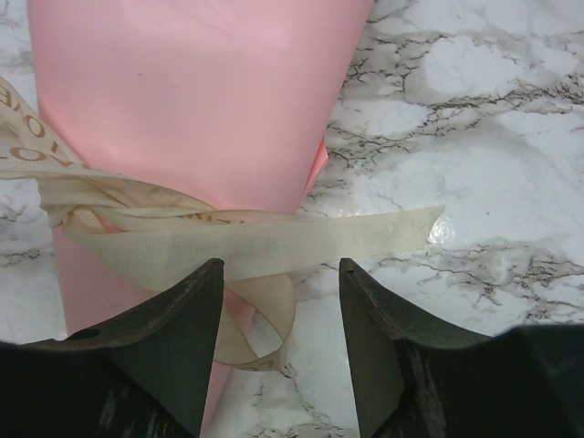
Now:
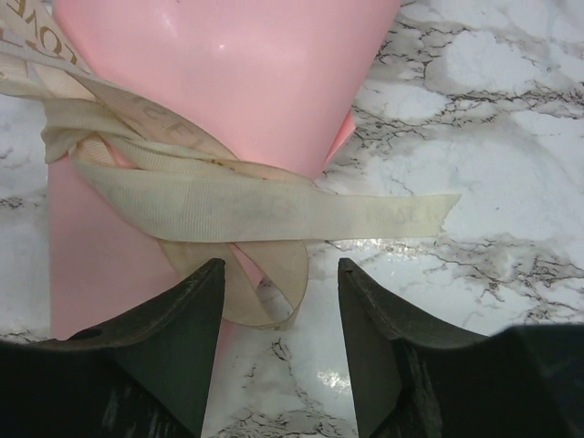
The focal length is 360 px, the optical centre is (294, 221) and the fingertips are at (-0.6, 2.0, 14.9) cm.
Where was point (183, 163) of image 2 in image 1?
[163, 221]
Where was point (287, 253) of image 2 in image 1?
[272, 286]
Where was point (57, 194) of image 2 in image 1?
[61, 253]
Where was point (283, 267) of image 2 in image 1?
[270, 300]
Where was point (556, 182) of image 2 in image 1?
[547, 181]
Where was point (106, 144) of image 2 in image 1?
[94, 212]
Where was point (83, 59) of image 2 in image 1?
[64, 141]
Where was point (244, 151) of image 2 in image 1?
[220, 201]
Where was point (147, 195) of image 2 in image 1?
[133, 253]
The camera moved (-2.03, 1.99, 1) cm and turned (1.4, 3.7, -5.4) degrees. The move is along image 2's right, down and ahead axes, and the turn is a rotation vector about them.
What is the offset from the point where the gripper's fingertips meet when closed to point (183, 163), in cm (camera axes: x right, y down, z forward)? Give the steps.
Match in image 1: (163, 221)
Lens distortion: small
With the camera's turn undone = (163, 221) rotated by (-1.4, -3.7, 5.4) degrees = (136, 216)
Disparity in y = 216 − 163 = 53 px
Pixels from centre = 216 − 221 = -5 px
Depth = (focal length × move down − pixels from centre × move ahead) ÷ disparity = (360 × 1.99 − (-5) × 1) ÷ 53 = (716.4 − (-5)) ÷ 53 = 721.4 ÷ 53 = 13.6 cm
Right of the camera = (x − centre x) × depth ÷ focal length = (183 − 294) × 13.6 ÷ 360 = -4.2 cm
Down from the camera = (y − centre y) × depth ÷ focal length = (163 − 221) × 13.6 ÷ 360 = -2.2 cm
Offset = (right, down, depth) − fingertips = (-4.2, -2.2, 13.6) − (-0.6, 2.0, 14.9) = (-3.6, -4.2, -1.3) cm
Between the fingers? no
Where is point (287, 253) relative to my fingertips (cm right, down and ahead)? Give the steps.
Match in image 1: (272, 286)
Lens distortion: small
With the camera's turn undone = (272, 286) rotated by (-1.4, -3.7, 5.4) degrees = (242, 292)
Disparity in x = 242 − 287 = -45 px
Pixels from centre = 242 − 294 = -52 px
Depth = (focal length × move right − pixels from centre × move ahead) ÷ disparity = (360 × (-2.03) − (-52) × 1) ÷ (-45) = (-730.8 − (-52)) ÷ (-45) = -678.8 ÷ (-45) = 15.1 cm
Right of the camera = (x − centre x) × depth ÷ focal length = (287 − 294) × 15.1 ÷ 360 = -0.3 cm
Down from the camera = (y − centre y) × depth ÷ focal length = (253 − 221) × 15.1 ÷ 360 = 1.3 cm
Offset = (right, down, depth) − fingertips = (-0.3, 1.3, 15.1) − (-0.6, 2.0, 14.9) = (0.3, -0.7, 0.2) cm
Between the fingers? maybe
